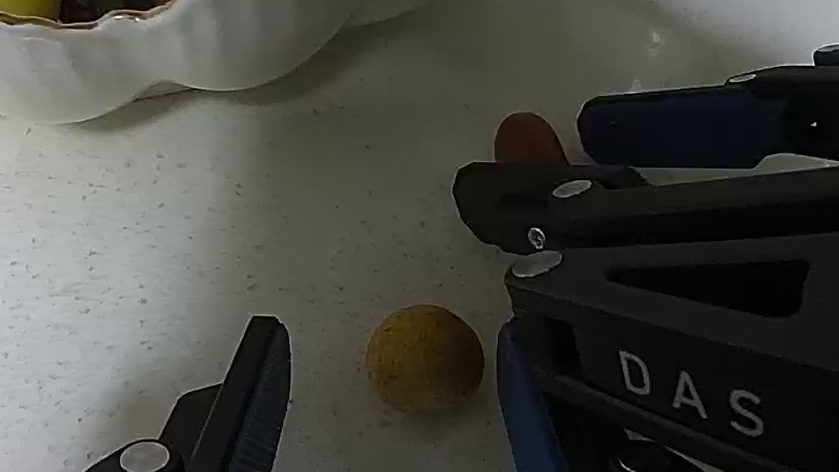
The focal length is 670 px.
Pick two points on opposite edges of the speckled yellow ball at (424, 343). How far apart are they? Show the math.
Actual size ≈ 2.2 cm
Edge pixels: (424, 305), (424, 413)
Apparent size = 413 - 305 = 108 px
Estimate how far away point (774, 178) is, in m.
0.079
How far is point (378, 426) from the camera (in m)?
0.132
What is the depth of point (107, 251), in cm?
15.9
